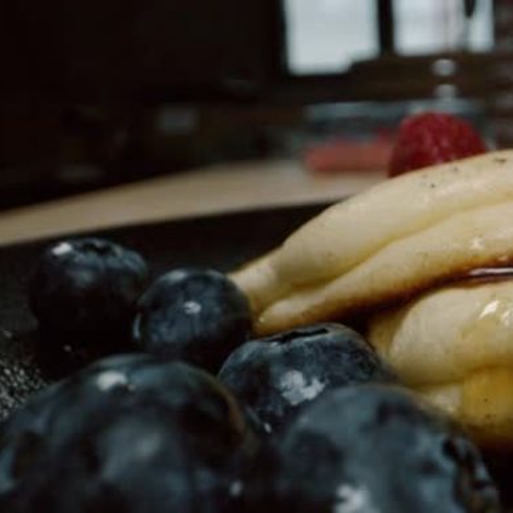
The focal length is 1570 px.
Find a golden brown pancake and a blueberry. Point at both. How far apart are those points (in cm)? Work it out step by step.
Golden brown pancake: at (456, 231), depth ≈ 17.9 cm
Blueberry: at (299, 369), depth ≈ 16.2 cm
Gap across the image ≈ 2.2 cm
Depth gap = 17.9 − 16.2 = 1.7 cm
Total distance = √(gap across the image² + depth gap²) = √(2.2² + 1.7²) = 2.8 cm
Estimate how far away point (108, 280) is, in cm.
21.4
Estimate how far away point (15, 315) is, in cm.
22.0
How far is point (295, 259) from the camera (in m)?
0.19
